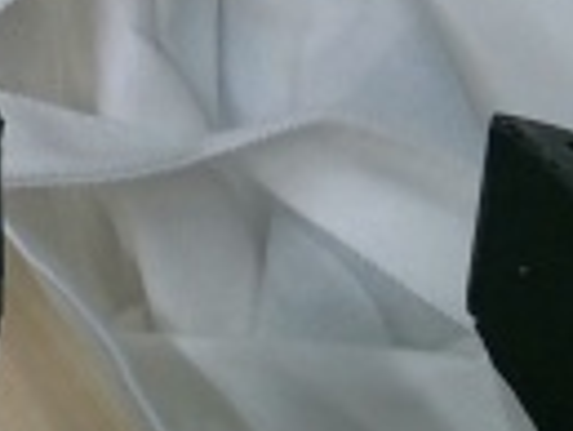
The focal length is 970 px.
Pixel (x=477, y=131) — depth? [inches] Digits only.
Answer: 7.2
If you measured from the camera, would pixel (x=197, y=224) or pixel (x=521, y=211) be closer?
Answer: pixel (x=521, y=211)
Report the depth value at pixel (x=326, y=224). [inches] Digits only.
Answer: 6.8
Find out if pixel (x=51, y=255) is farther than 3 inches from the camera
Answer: Yes.
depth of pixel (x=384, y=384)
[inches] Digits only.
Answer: 6.2
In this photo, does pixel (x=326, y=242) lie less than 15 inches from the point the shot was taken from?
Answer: Yes.
